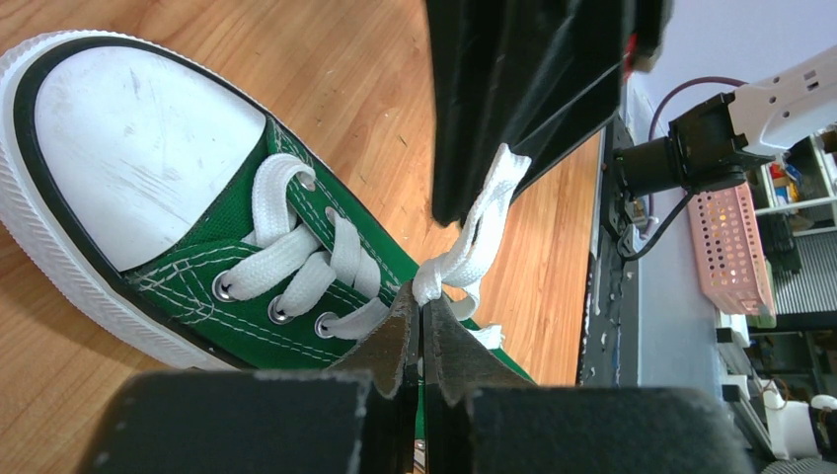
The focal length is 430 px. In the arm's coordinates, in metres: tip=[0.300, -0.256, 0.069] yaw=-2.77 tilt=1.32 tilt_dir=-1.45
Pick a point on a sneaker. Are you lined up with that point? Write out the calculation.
Sneaker: pixel (179, 212)
Going straight down, the gripper lands at: (324, 311)
Gap right in the image ≈ -0.075 m
Gap up in the image ≈ 0.012 m
Image right, in the arm's axes = (cos(yaw), sin(yaw)) = (cos(-2.77), sin(-2.77)) = (-0.932, -0.363)
Image up, in the arm's axes = (-sin(yaw), cos(yaw)) = (0.363, -0.932)
Move = gap right × image right + gap up × image up = -0.075 × (-0.932, -0.363) + 0.012 × (0.363, -0.932) = (0.074, 0.016) m
Target = tip + move = (0.300, -0.256) + (0.074, 0.016) = (0.374, -0.240) m
Length of the move = √(0.074² + 0.016²) = 0.076 m
Lined up (within 0.02 m)? 0.076 ≥ 0.02, so no
